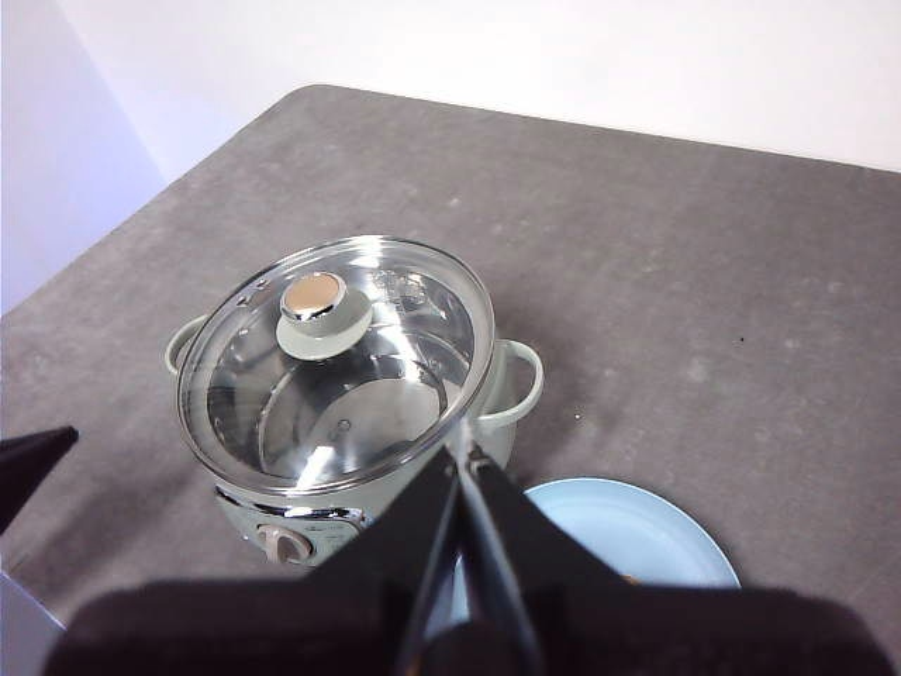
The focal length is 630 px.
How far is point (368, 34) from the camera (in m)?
0.953
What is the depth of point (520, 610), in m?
0.075
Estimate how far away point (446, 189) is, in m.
0.808
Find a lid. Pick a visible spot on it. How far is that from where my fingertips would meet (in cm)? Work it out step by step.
Where the fingertips would meet: at (461, 458), depth ≈ 13.4 cm
Lid: at (352, 400), depth ≈ 58.4 cm
Forward = object depth - fingertip depth = 58.4 - 13.4 = 45.0 cm
Right of the fingertips ≈ -10.1 cm
Down from the fingertips ≈ 3.4 cm
Straight-line distance = √(forward² + right² + down²) = √(45.0² + (-10.1)² + 3.4²) = 46.2 cm
